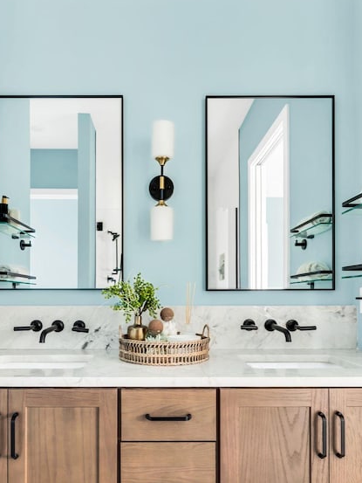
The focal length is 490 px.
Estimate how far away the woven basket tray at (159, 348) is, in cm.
180.1
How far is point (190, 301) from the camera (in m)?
2.197
